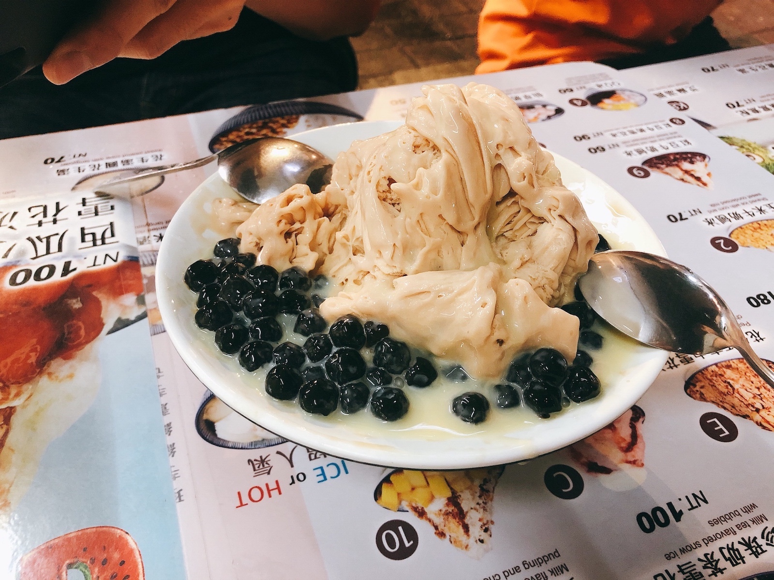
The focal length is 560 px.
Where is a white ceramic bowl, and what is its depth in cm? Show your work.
Location: (357, 435)
Edge pixels: (163, 315), (659, 369)
Size in the image = sqrt((659 - 163)^2 + (369 - 315)^2) = 499 px
Real size: about 17.0 cm
Depth = focal length * real size / size in the image = 560 * 17.0 / 499 = 19.1 cm
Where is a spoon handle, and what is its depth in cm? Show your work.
Location: (162, 170)
Edge pixels: (96, 185), (216, 158)
Size in the image = sqrt((216 - 96)^2 + (185 - 158)^2) = 123 px
Real size: about 6.5 cm
Depth = focal length * real size / size in the image = 560 * 6.5 / 123 = 29.6 cm
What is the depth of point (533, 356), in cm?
19.9
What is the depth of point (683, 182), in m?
0.34
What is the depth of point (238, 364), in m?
0.20
